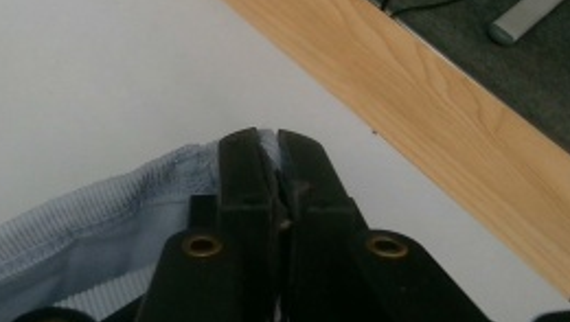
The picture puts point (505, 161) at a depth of three hundred one millimetres.
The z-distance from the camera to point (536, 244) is two hundred seventy-nine millimetres.
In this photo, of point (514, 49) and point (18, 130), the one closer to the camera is point (18, 130).
